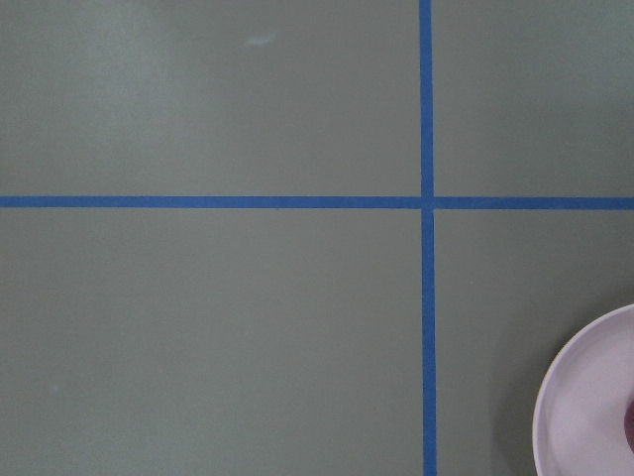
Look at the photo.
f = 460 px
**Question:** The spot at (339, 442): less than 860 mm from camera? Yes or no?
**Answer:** yes

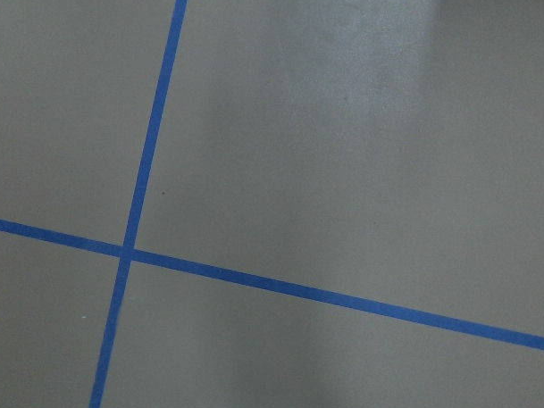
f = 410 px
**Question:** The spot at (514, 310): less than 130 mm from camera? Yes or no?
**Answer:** no

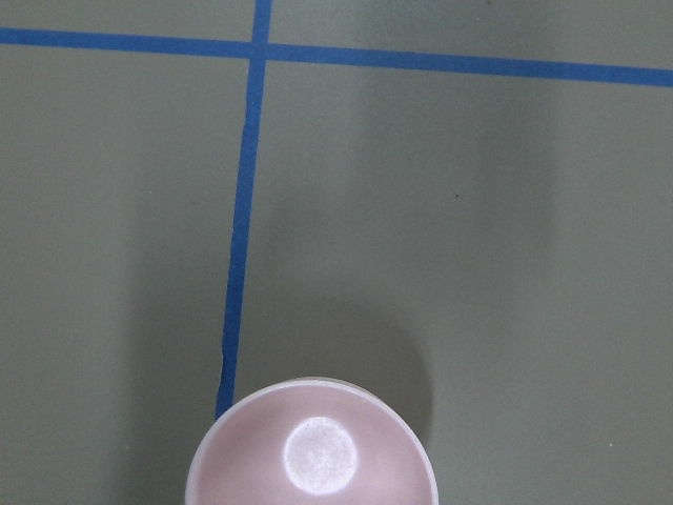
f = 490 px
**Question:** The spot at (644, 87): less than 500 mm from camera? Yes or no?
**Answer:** yes

